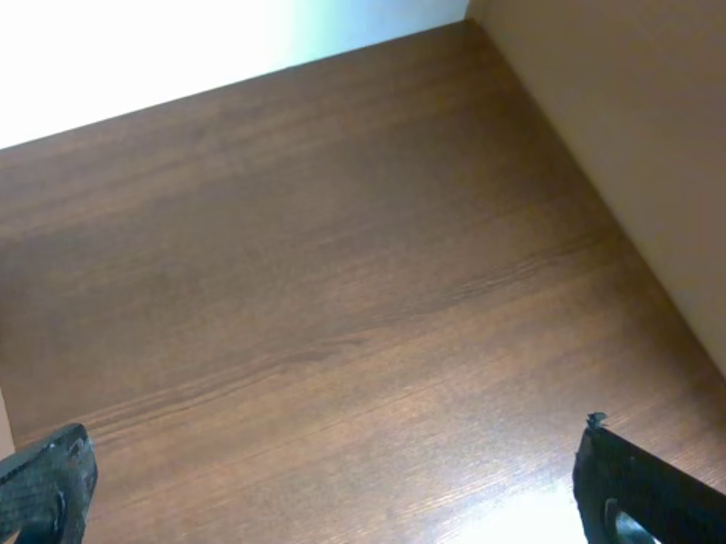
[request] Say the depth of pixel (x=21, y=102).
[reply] Around 583 mm.
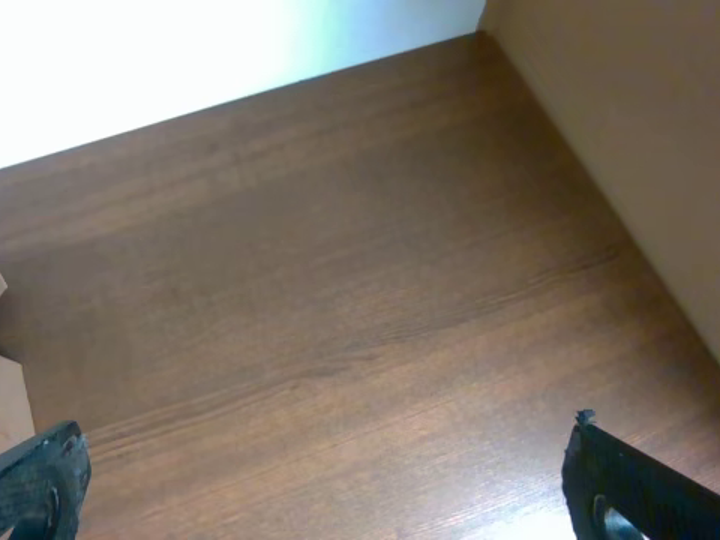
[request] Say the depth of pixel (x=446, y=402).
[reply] Around 555 mm.
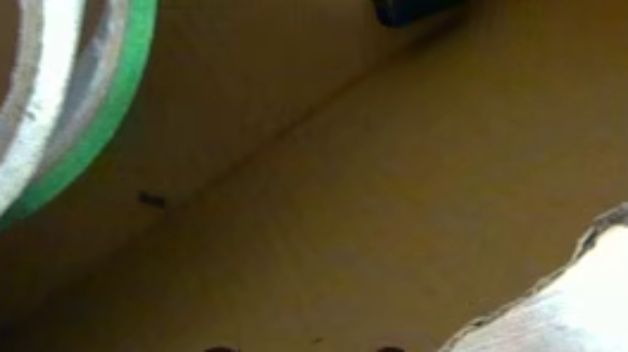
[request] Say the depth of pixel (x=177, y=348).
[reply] Around 138 mm.
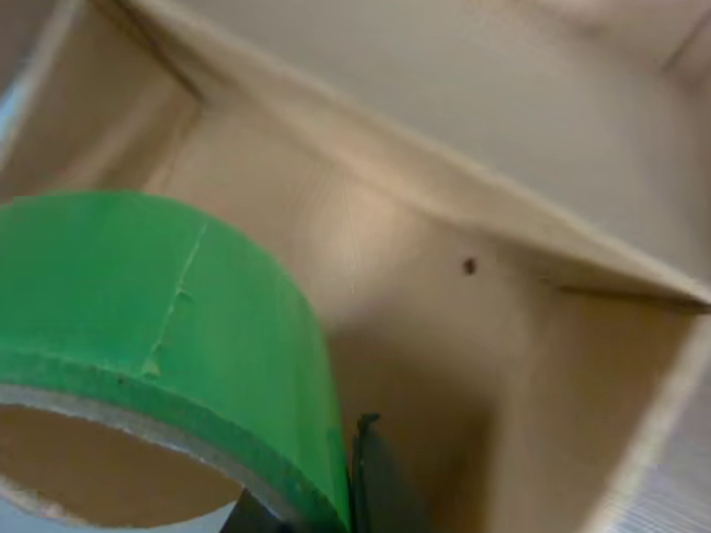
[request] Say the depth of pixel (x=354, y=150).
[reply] Around 195 mm.
